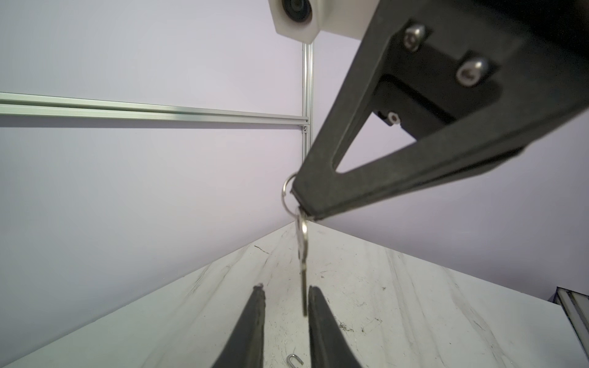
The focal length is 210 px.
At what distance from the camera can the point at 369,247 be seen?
26.32 inches

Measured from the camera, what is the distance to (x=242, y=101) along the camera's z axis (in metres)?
0.621

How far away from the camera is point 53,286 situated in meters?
0.386

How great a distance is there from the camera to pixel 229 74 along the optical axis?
578 millimetres

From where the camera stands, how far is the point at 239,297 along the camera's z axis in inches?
18.45

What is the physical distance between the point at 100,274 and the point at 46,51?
392mm

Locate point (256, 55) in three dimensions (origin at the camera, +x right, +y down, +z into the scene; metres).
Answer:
(-0.101, -0.361, 0.637)

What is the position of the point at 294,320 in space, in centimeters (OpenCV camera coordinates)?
(1.0, 25.8, 41.2)

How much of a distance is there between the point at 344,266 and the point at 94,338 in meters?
0.549

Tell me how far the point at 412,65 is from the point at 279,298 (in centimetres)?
48.8

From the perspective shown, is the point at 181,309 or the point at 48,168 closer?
the point at 48,168

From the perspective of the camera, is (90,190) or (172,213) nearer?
(90,190)

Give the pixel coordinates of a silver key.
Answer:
(303, 254)

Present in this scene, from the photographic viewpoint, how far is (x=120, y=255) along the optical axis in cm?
45.4

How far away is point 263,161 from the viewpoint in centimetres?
72.2

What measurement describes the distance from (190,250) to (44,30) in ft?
1.587

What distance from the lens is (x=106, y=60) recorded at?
1.272 ft

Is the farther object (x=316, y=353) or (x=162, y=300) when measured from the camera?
(x=162, y=300)
